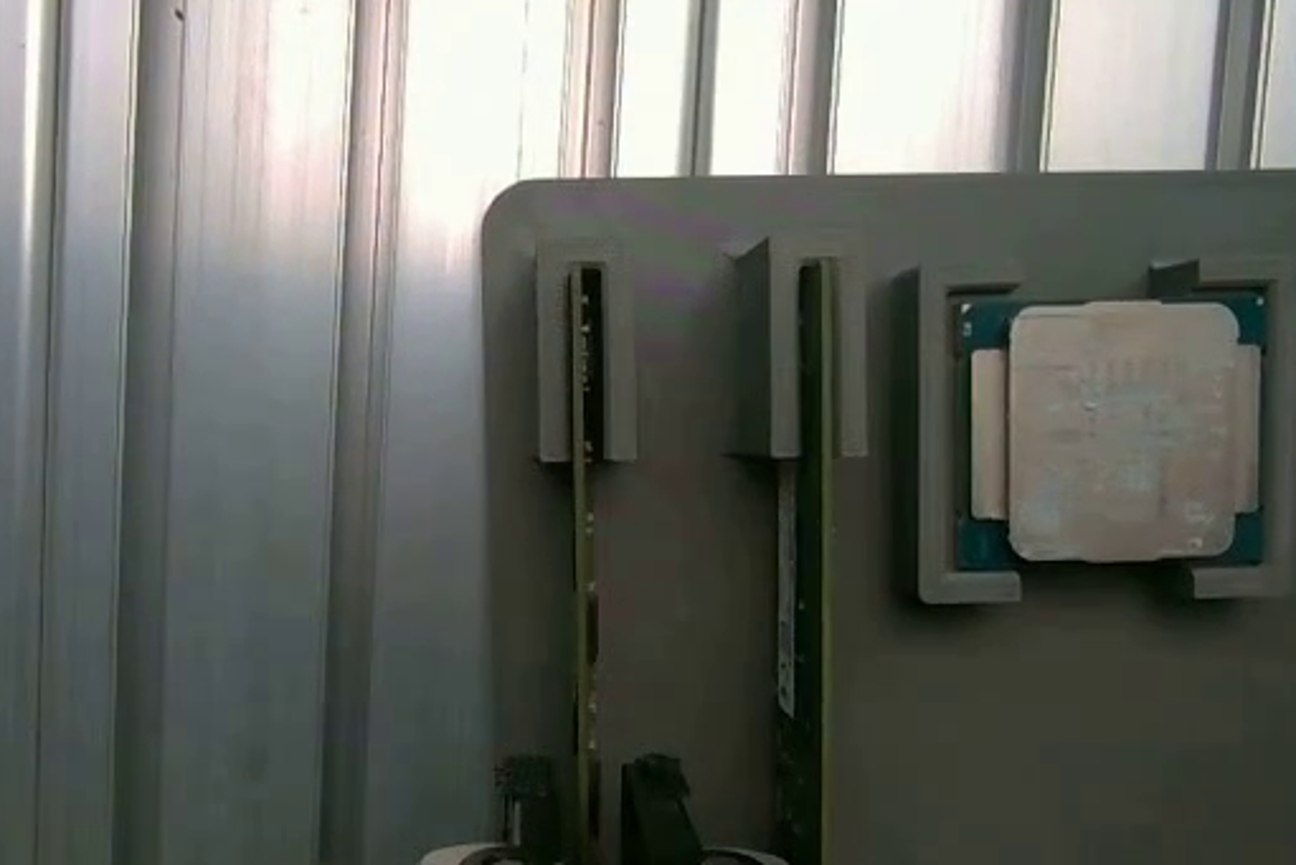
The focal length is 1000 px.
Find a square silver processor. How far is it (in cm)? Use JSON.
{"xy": [1129, 394], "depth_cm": 16.4}
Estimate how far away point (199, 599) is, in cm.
18.7
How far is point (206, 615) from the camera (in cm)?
18.7
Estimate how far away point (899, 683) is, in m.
0.180
